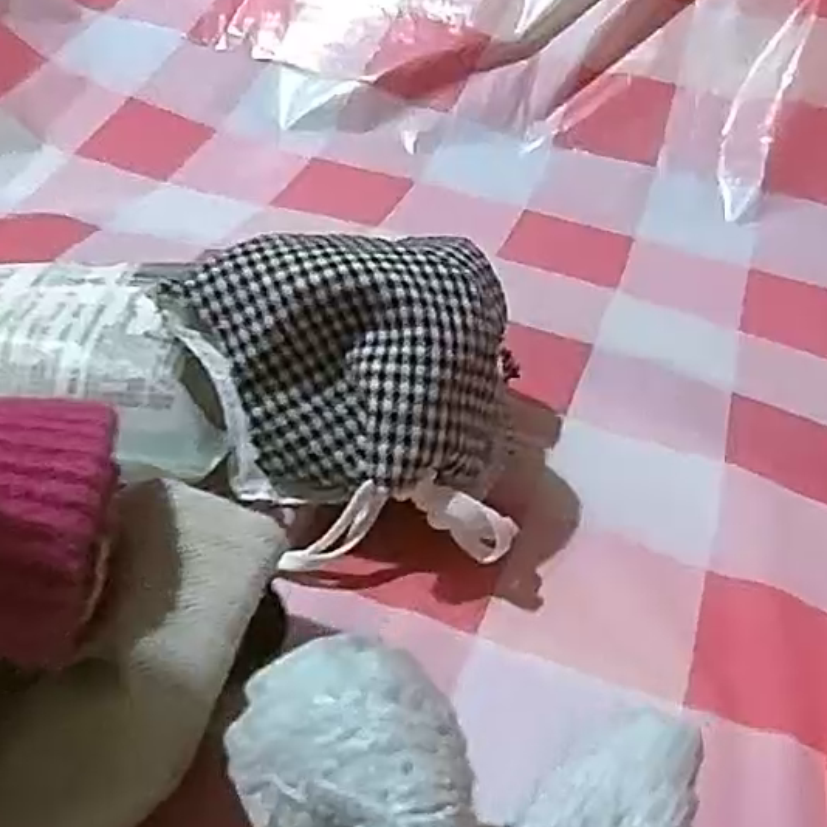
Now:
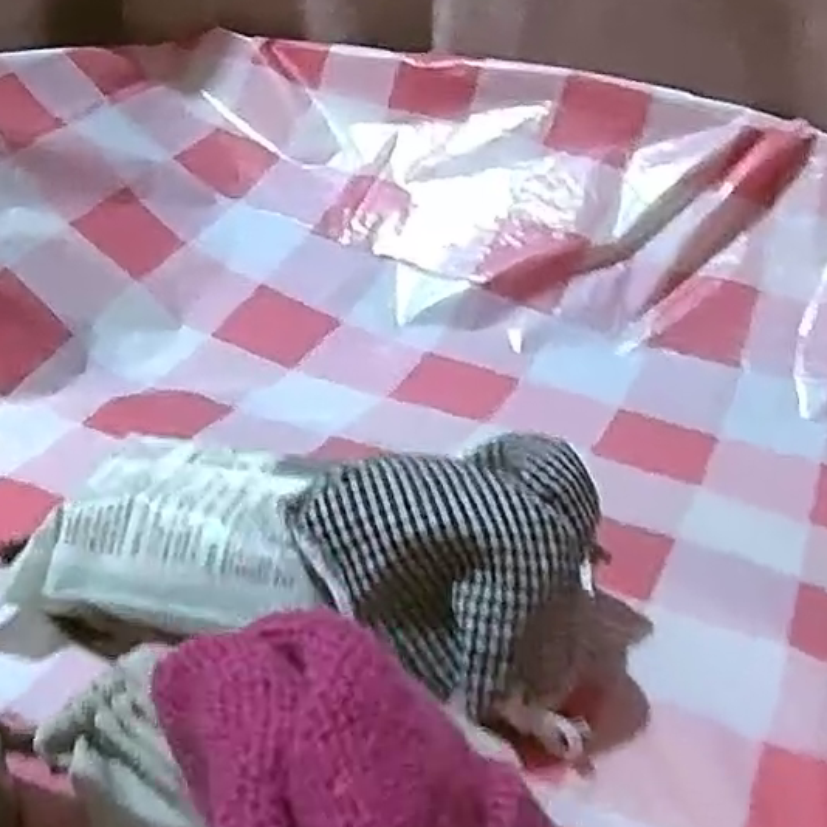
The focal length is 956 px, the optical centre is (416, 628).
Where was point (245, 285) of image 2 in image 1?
[112, 99]
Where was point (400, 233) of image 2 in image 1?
[281, 35]
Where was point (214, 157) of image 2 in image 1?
out of view
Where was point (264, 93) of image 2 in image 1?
out of view
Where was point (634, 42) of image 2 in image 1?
out of view
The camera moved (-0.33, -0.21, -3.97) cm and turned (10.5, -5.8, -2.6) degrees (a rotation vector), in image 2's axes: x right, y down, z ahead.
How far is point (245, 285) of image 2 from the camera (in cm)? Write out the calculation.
Same point in image 1: (112, 99)
Lens distortion: too large to triangulate
Depth by eye ≈ 54.8 cm
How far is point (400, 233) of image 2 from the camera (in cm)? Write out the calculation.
Same point in image 1: (281, 35)
Lens distortion: too large to triangulate
Depth by eye ≈ 55.9 cm
